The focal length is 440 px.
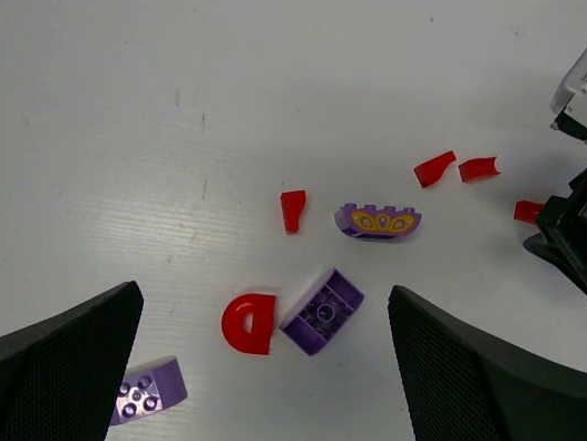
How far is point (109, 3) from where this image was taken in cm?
36.7

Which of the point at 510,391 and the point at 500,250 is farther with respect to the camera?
the point at 500,250

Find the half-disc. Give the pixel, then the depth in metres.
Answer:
[248, 323], 0.338 metres

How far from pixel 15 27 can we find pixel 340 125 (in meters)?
0.281

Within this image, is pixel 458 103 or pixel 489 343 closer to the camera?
pixel 489 343

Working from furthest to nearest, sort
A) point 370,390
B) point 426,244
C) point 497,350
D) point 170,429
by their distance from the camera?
1. point 426,244
2. point 370,390
3. point 170,429
4. point 497,350

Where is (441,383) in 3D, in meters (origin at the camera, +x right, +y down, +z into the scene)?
(0.034, 0.038, 0.100)

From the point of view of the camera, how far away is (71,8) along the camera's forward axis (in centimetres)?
36.3

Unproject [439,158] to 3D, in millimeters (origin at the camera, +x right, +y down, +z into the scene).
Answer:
(124, -53, 378)

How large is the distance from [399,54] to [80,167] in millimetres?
287

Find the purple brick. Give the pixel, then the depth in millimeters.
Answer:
(321, 312), 322 millimeters

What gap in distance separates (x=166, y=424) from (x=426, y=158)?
1.000 ft

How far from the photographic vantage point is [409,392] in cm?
12.5

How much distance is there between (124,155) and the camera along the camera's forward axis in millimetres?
351

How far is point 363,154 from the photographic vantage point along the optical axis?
1.231ft

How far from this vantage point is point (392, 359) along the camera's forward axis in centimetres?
35.5

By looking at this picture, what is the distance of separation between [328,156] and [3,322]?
11.37 inches

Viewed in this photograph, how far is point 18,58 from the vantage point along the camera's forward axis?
0.352 meters

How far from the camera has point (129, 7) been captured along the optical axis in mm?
368
